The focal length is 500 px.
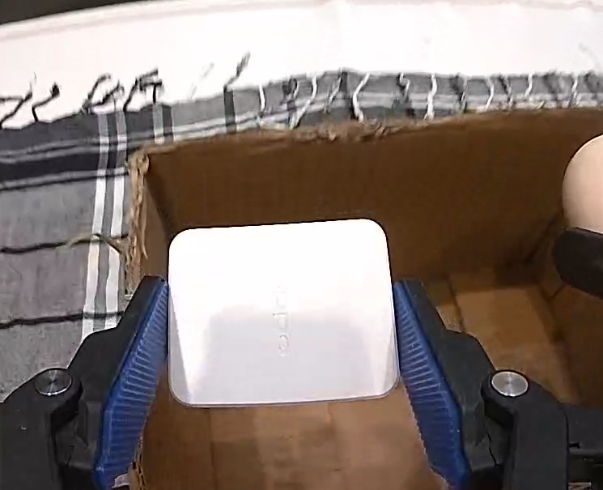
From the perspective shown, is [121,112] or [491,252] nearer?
[491,252]

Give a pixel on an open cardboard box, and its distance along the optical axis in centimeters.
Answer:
[351, 172], 21.1 centimeters

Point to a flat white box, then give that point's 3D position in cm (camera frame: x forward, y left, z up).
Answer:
(282, 313), at (11.1, 0.4, -1.5)

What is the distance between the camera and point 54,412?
0.072 metres

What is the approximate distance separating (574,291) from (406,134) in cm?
16.3

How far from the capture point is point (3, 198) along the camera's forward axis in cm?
34.9

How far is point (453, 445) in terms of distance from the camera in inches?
2.87

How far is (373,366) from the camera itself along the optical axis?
0.369 feet

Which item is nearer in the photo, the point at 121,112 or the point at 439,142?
the point at 439,142

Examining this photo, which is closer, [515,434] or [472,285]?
[515,434]

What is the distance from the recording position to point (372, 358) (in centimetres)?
11.2

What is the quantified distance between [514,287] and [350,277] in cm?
23.4

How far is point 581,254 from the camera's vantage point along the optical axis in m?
0.135

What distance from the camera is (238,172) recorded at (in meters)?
0.199

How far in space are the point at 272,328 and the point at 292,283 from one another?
0.45 inches

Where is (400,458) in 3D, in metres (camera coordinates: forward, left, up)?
(0.256, -0.055, -0.120)

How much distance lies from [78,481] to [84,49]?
0.491 meters

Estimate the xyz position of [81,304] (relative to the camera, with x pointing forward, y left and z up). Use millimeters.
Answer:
(307, 144, -43)

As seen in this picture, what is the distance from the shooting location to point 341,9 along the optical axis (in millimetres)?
494
